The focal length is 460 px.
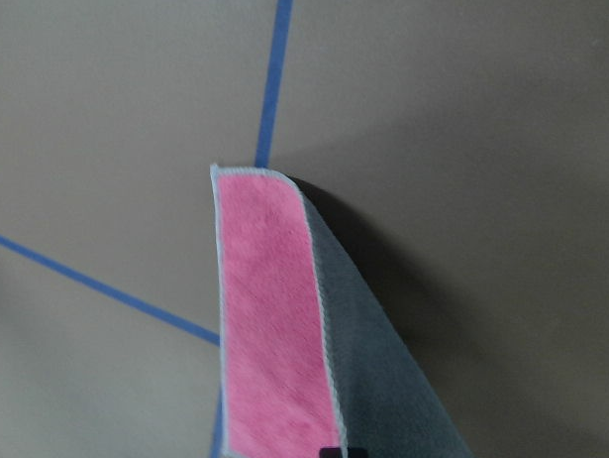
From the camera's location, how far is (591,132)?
8.68 inches

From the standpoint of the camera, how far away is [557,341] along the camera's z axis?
0.250m

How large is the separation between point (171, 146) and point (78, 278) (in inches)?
6.75

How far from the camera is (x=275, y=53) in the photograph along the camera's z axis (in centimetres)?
28.1

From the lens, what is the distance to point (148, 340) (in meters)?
0.393

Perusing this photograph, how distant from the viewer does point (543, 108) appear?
0.745ft

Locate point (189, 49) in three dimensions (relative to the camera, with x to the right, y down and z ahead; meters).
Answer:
(-0.077, -0.121, 0.307)

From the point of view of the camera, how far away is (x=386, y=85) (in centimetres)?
25.7

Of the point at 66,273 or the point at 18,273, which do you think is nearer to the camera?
the point at 66,273

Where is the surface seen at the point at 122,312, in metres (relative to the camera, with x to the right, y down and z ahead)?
(-0.159, 0.073, 0.400)

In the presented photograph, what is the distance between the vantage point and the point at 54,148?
0.388m

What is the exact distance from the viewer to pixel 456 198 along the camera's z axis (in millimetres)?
255

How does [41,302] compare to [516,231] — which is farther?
[41,302]

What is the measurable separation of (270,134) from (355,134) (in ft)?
0.188

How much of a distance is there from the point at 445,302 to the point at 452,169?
0.080 meters

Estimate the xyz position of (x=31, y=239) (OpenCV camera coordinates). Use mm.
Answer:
(-259, 10, 433)

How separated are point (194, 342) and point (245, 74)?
0.211 m

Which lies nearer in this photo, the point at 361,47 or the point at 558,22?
the point at 558,22

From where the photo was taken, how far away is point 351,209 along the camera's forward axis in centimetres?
28.4

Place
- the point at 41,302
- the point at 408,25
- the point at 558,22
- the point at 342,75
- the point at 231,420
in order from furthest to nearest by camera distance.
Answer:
1. the point at 41,302
2. the point at 231,420
3. the point at 342,75
4. the point at 408,25
5. the point at 558,22

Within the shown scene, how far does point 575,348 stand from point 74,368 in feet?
1.414

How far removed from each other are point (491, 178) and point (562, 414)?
14.0 centimetres

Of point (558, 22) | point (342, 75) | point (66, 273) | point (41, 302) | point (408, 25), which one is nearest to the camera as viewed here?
point (558, 22)
